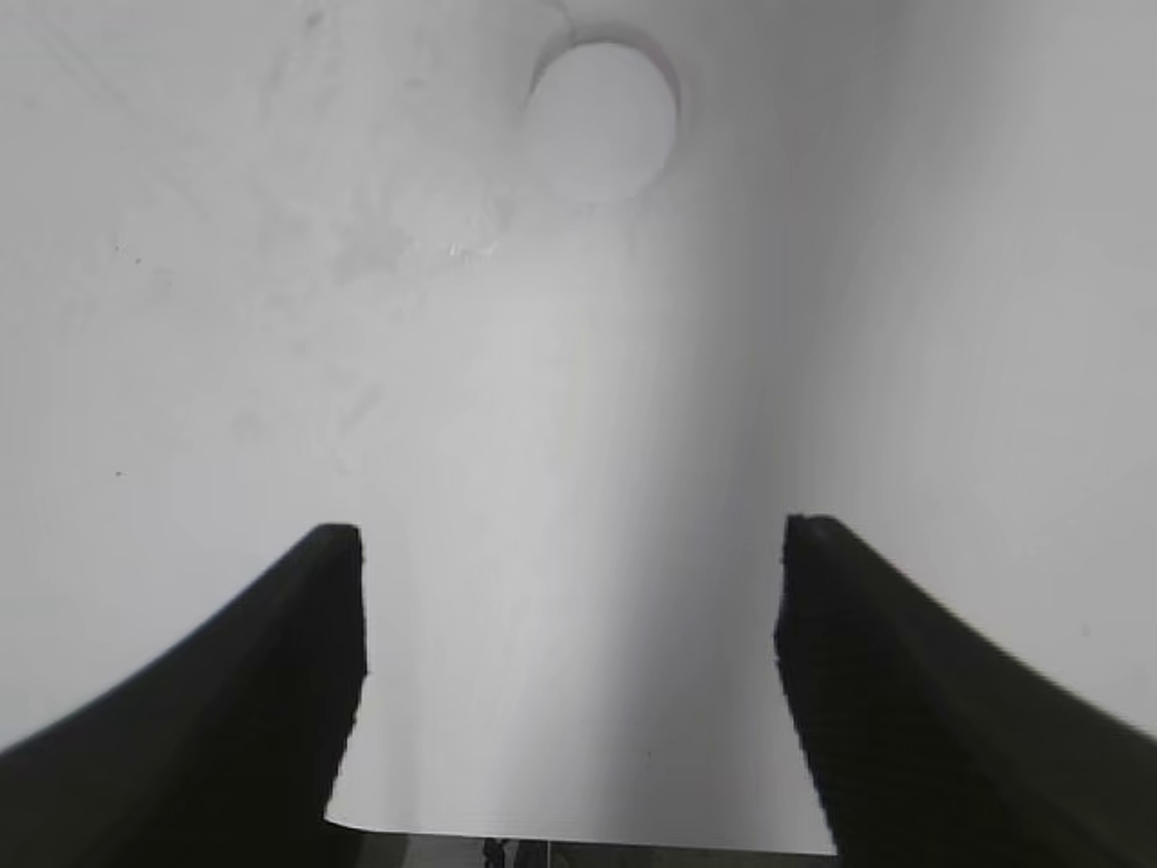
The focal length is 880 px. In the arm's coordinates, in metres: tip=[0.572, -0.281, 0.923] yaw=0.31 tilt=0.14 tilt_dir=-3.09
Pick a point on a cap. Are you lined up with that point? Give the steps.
Cap: at (604, 123)
Spot straight below the gripper: (628, 304)
Offset right in the picture ≈ -0.008 m
Offset up in the picture ≈ 0.049 m
Picture right, in the arm's axes = (cos(yaw), sin(yaw)) = (cos(0.31), sin(0.31)) = (0.952, 0.305)
Picture up, in the arm's axes = (-sin(yaw), cos(yaw)) = (-0.305, 0.952)
Move = offset right × picture right + offset up × picture up = -0.008 × (0.952, 0.305) + 0.049 × (-0.305, 0.952) = (-0.023, 0.044) m
Target = tip + move = (0.572, -0.281) + (-0.023, 0.044) = (0.549, -0.237) m
Length of the move = √((-0.023)² + 0.044²) = 0.050 m
Lined up (within 0.02 m)? 0.050 ≥ 0.02, so no
